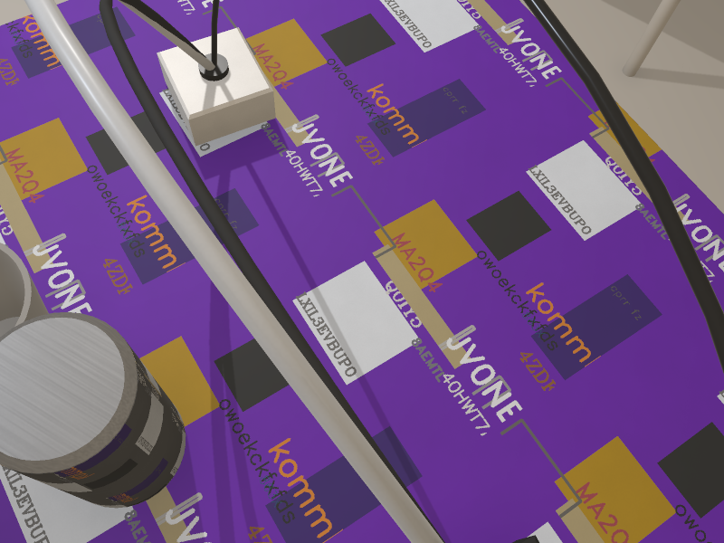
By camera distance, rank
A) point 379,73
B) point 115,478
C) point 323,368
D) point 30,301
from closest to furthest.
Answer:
point 323,368 < point 115,478 < point 30,301 < point 379,73

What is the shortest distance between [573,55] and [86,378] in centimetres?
21.8

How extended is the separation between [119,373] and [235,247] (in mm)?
101

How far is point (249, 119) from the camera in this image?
468 millimetres

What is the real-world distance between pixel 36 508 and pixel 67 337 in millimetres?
141

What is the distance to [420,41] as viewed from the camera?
20.52 inches

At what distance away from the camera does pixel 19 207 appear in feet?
1.446

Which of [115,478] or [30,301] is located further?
[30,301]

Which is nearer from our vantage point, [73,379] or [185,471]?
[73,379]

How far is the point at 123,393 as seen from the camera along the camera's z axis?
0.892 feet

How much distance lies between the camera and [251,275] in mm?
207

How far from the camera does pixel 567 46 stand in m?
0.153

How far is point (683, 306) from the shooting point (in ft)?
1.439

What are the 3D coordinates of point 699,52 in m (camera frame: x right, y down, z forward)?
(0.702, -0.457, 1.429)

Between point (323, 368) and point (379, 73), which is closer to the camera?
point (323, 368)

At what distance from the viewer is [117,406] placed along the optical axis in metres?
0.269

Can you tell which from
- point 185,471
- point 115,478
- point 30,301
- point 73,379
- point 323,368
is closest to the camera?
point 323,368

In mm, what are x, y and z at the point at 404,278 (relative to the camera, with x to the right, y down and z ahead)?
(27, 4, 435)

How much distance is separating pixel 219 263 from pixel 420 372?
282mm

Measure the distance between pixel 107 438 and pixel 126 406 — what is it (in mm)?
14

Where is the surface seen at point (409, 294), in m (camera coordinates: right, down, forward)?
(0.030, 0.014, 0.431)

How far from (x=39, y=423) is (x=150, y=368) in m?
0.136

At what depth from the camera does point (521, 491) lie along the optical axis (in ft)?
1.257
